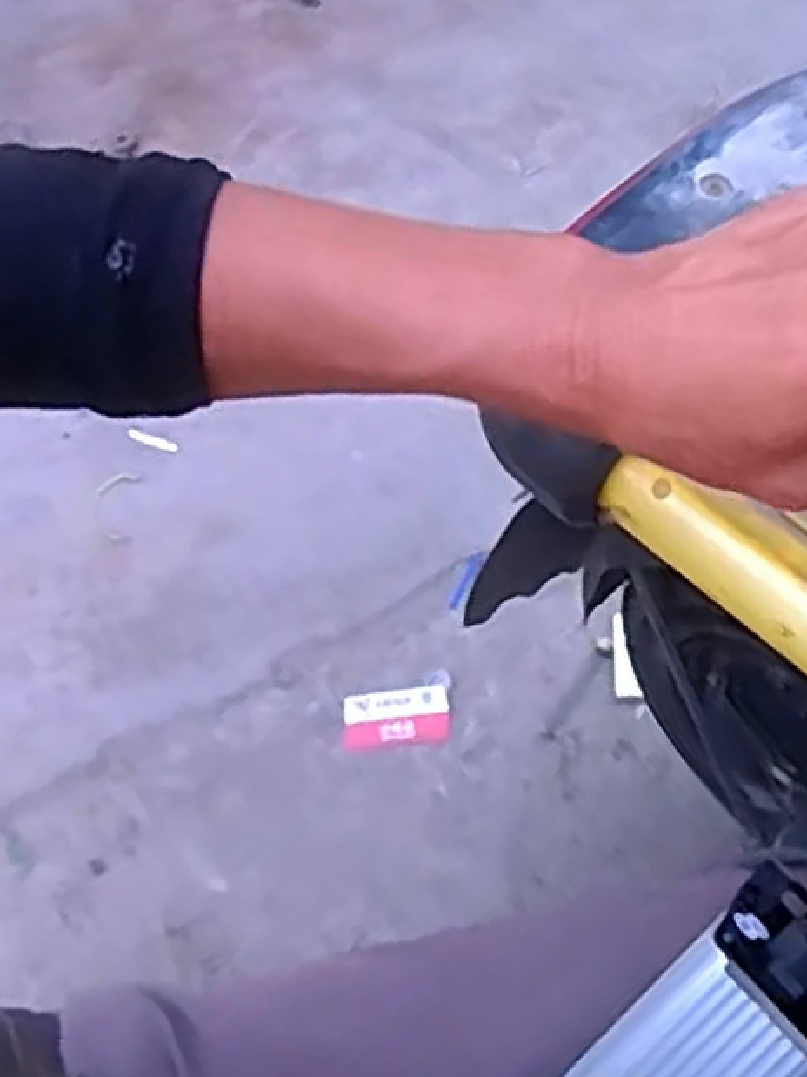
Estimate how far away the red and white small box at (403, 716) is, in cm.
102.8
